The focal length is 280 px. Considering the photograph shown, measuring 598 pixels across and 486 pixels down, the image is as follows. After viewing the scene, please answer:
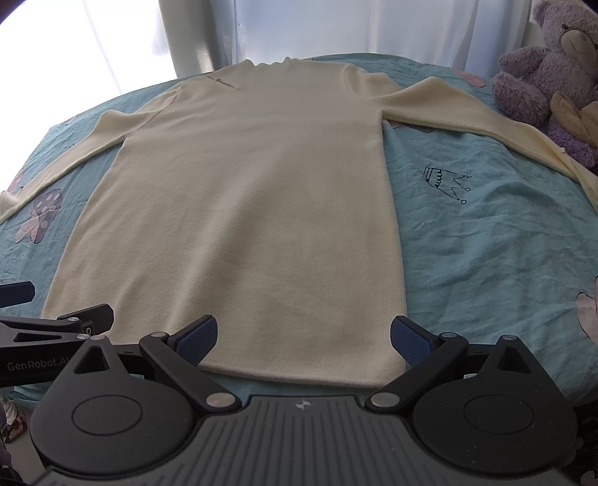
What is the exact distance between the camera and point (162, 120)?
15.03 inches

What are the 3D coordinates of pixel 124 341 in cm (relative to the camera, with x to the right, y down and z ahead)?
(-15.2, 7.5, 19.5)

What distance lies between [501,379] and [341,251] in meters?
0.178

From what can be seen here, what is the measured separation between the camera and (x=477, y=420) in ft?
0.142

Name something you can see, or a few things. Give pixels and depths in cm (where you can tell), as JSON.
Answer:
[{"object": "white curtains", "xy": [373, 26], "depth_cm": 48.2}, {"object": "teal bedsheet", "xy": [486, 243], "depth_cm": 21.6}, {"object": "small printed crown", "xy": [445, 182], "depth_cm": 26.8}, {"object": "purple teddy bear", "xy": [541, 74]}]

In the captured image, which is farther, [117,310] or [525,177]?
[525,177]

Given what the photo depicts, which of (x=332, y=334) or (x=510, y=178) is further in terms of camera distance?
(x=510, y=178)

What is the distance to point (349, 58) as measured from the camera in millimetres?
511

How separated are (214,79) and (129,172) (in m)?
0.272

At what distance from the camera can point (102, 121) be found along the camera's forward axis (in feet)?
1.292

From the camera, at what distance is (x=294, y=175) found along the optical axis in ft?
0.910

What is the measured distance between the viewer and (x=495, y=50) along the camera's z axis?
0.466m

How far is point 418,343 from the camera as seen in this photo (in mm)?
102

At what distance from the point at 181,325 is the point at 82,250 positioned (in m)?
0.186

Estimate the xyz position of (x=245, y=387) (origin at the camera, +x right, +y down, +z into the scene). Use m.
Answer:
(-0.040, 0.094, 0.178)

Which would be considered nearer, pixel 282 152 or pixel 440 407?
pixel 440 407

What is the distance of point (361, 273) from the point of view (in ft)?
0.706

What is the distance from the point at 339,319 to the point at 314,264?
49mm
